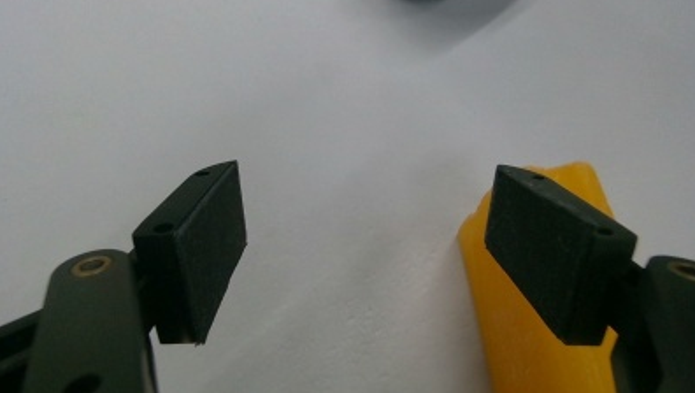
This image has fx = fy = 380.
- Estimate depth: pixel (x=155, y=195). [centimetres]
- 19 cm
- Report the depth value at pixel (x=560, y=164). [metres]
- 0.20 m
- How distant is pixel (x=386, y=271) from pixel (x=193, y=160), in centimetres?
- 11 cm
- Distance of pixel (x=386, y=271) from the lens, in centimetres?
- 18 cm
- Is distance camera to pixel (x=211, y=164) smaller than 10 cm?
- no
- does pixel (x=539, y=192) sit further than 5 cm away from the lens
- yes
